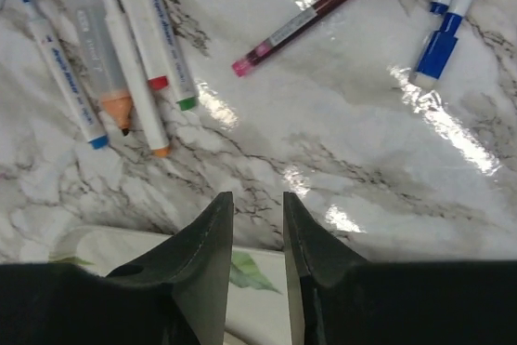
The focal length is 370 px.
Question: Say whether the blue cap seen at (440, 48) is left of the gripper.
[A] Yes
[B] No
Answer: [B]

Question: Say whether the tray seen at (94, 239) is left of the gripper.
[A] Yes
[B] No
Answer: [A]

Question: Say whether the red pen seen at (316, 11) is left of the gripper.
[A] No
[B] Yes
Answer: [A]

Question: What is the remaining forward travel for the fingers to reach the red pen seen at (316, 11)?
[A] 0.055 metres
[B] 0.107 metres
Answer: [B]

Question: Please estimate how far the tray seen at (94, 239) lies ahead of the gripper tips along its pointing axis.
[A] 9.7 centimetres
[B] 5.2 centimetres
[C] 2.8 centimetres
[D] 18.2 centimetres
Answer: [B]

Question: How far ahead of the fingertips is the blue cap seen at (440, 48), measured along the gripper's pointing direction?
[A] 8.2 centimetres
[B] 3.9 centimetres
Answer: [A]

